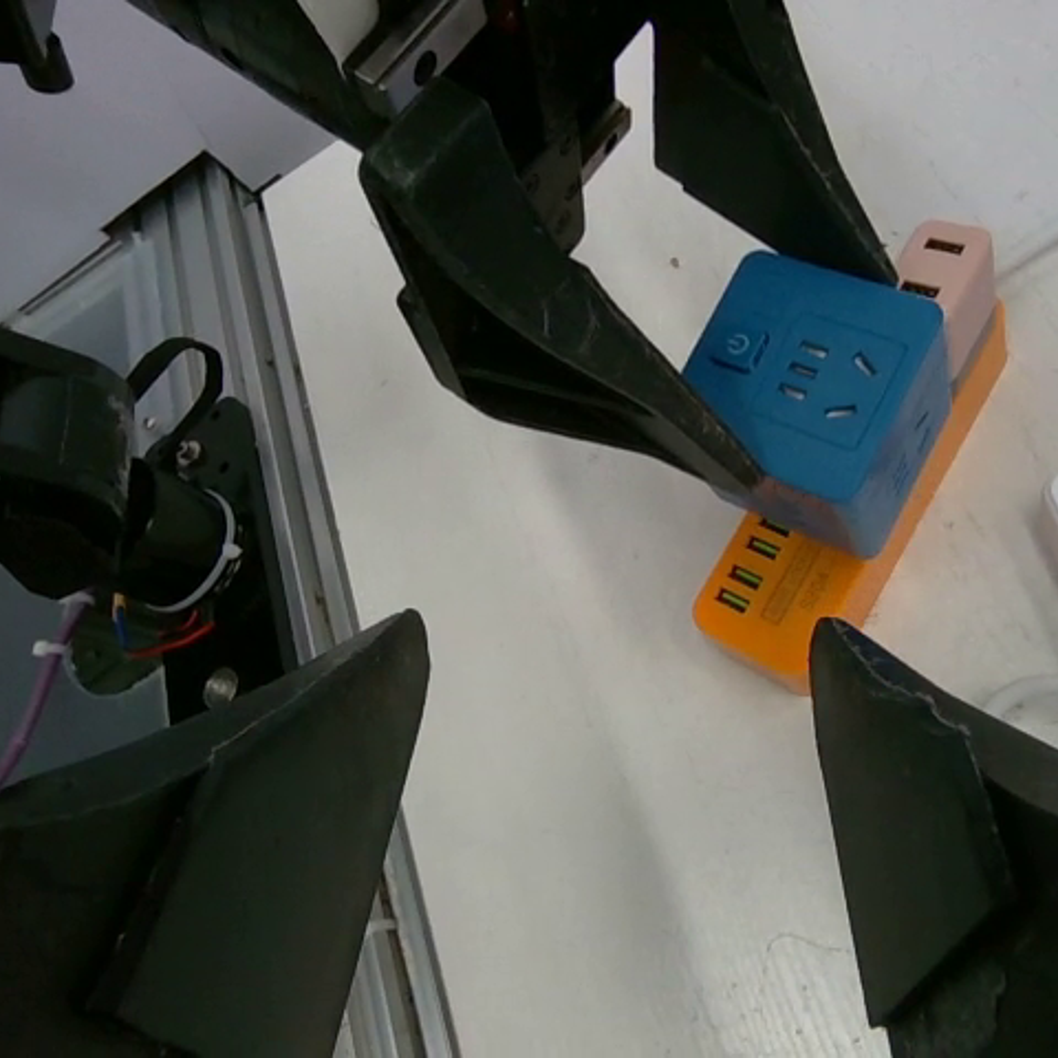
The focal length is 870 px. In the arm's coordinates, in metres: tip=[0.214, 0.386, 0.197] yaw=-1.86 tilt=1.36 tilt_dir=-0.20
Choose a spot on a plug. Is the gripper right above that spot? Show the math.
Plug: pixel (948, 258)
Going straight down, the gripper lands at: (817, 804)
Offset right in the picture ~ 0.069 m
Offset up in the picture ~ 0.149 m
Picture right, in the arm's axes = (cos(yaw), sin(yaw)) = (cos(-1.86), sin(-1.86)) = (-0.285, -0.958)
Picture up, in the arm's axes = (-sin(yaw), cos(yaw)) = (0.958, -0.285)
Move = offset right * picture right + offset up * picture up = 0.069 * (-0.285, -0.958) + 0.149 * (0.958, -0.285) = (0.123, -0.109) m
Target = tip + move = (0.214, 0.386) + (0.123, -0.109) = (0.337, 0.277) m
Length of the move = sqrt(0.123**2 + (-0.109)**2) = 0.164 m
Lined up (within 0.02 m)? 0.164 >= 0.02, so no
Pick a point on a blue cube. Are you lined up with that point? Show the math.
Blue cube: pixel (821, 364)
Going straight down, the gripper lands at: (817, 804)
Offset right in the picture ~ 0.031 m
Offset up in the picture ~ 0.089 m
Picture right, in the arm's axes = (cos(yaw), sin(yaw)) = (cos(-1.86), sin(-1.86)) = (-0.285, -0.958)
Picture up, in the arm's axes = (-sin(yaw), cos(yaw)) = (0.958, -0.285)
Move = offset right * picture right + offset up * picture up = 0.031 * (-0.285, -0.958) + 0.089 * (0.958, -0.285) = (0.076, -0.055) m
Target = tip + move = (0.214, 0.386) + (0.076, -0.055) = (0.290, 0.331) m
Length of the move = sqrt(0.076**2 + (-0.055)**2) = 0.094 m
Lined up (within 0.02 m)? 0.094 >= 0.02, so no
